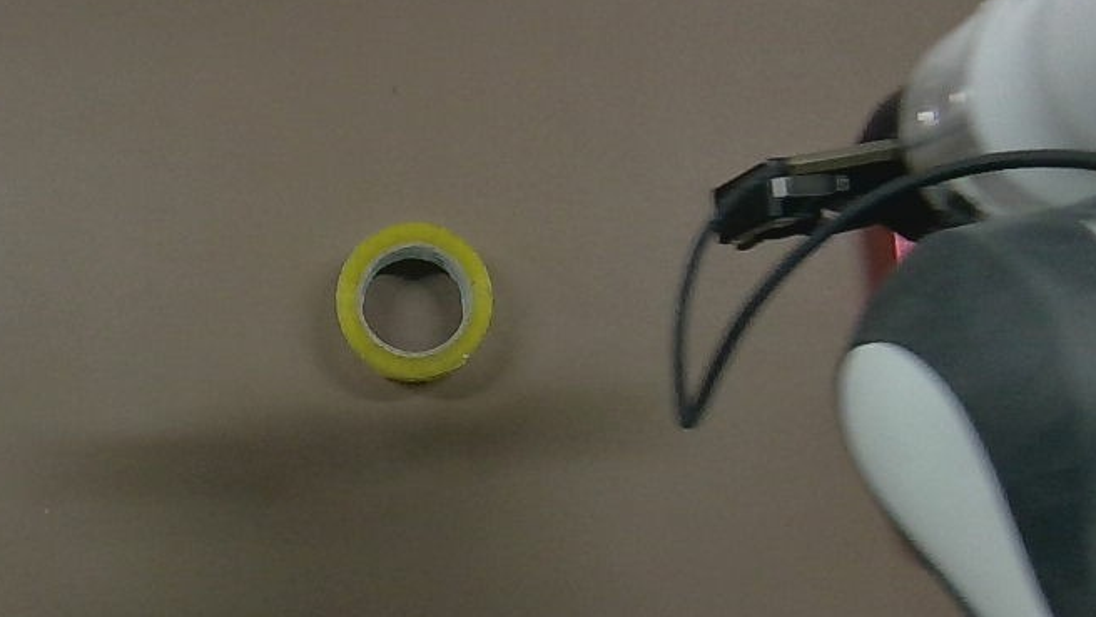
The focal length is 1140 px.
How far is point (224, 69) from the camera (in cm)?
88.0
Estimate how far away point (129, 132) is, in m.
0.88
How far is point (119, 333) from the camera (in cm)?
85.3
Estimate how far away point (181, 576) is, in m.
0.84
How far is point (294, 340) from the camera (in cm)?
85.4
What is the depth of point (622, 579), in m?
0.84
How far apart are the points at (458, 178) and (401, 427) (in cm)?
19.5
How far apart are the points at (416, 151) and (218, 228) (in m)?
0.16
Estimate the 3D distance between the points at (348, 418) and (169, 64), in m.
0.30
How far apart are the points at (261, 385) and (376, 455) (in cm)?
10.0
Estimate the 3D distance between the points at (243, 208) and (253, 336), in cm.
10.0
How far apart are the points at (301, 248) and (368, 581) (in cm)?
25.2
